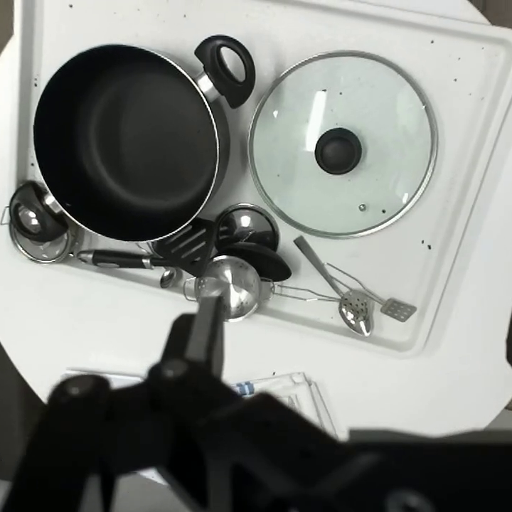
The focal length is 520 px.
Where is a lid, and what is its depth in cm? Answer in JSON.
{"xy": [343, 144], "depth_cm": 64.0}
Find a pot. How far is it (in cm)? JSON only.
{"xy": [130, 143], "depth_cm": 75.7}
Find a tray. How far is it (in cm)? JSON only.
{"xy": [456, 135], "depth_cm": 66.6}
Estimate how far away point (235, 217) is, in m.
0.763
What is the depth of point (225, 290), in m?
0.742
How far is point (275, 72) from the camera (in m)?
0.687
